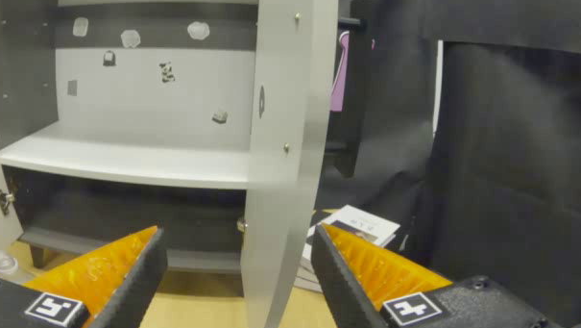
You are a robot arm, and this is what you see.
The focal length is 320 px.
[INFO] the spot at pixel (418,298) distance from lens: 0.085 m.
[INFO] distance from camera to the spot at pixel (206,255): 0.566 m.
[INFO] direct distance the spot at pixel (335,180)–the spot at pixel (372,187): 0.153 m.
[INFO] nearer item, the spot at pixel (372,187) vs the spot at pixel (69,251): The spot at pixel (69,251).
[INFO] distance camera to the spot at pixel (1,65): 0.340 m.
